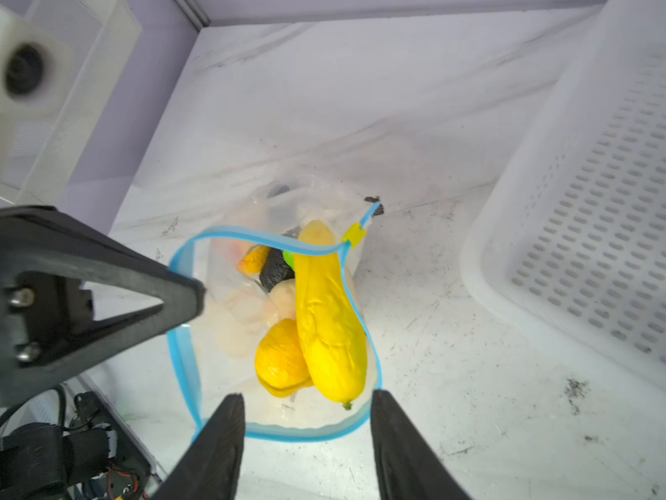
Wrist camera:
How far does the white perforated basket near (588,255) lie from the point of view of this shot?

26.3 centimetres

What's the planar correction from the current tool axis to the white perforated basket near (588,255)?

right 26.7 centimetres and down 4.0 centimetres

